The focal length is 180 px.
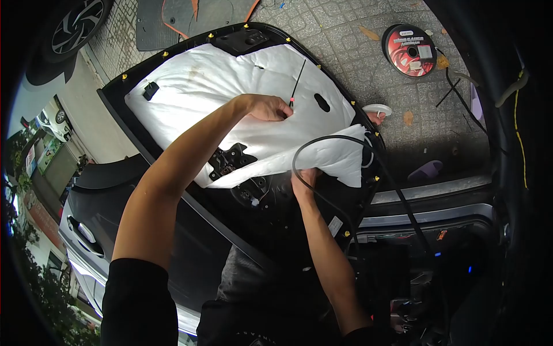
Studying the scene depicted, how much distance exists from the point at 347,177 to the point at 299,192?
173 millimetres

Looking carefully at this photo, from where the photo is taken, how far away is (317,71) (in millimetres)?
493

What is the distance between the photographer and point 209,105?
360 mm

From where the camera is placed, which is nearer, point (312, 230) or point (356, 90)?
point (312, 230)

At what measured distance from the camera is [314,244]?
385 millimetres

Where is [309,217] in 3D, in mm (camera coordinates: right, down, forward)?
(79, 94, 406)

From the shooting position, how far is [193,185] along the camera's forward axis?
0.38 meters

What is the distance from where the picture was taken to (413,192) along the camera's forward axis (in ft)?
1.82

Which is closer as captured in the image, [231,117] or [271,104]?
[231,117]

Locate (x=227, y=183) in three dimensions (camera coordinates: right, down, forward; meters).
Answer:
(-0.108, 0.013, 0.382)

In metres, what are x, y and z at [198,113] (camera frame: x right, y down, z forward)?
(-0.177, -0.144, 0.356)

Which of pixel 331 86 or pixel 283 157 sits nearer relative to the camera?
pixel 283 157

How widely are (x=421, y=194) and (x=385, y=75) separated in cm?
50.9

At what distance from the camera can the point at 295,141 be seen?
392mm

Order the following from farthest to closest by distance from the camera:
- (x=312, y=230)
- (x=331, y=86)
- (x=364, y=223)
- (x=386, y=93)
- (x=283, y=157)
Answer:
(x=364, y=223) > (x=386, y=93) > (x=331, y=86) > (x=312, y=230) > (x=283, y=157)

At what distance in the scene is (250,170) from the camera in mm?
358

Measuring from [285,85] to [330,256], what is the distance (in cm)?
43.4

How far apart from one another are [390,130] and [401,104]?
158mm

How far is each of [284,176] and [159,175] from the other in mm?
296

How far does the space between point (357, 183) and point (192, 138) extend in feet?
1.65

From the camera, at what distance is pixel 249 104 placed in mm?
316

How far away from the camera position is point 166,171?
186mm

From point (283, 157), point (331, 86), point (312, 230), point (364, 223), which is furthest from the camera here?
point (364, 223)
